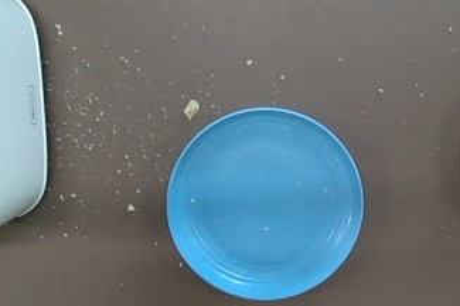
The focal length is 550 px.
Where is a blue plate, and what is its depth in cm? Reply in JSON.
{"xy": [266, 183], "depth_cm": 56.7}
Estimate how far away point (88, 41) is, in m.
0.554
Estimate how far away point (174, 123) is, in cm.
56.6
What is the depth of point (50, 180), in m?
0.574
